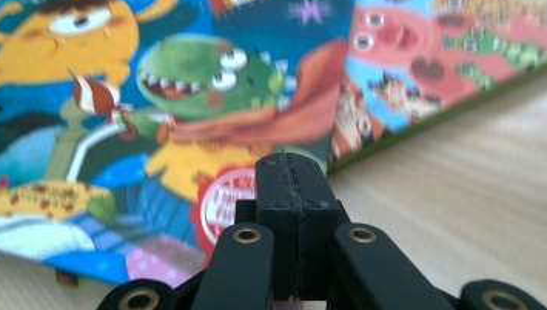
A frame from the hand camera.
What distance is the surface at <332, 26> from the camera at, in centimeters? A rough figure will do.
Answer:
16 centimeters
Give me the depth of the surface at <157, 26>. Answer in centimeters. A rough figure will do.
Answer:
17 centimeters
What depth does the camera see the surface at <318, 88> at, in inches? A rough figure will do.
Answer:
6 inches
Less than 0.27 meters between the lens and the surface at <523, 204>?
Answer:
yep
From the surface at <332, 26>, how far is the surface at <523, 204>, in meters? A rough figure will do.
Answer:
0.11 meters
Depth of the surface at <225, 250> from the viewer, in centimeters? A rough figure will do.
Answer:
6 centimeters
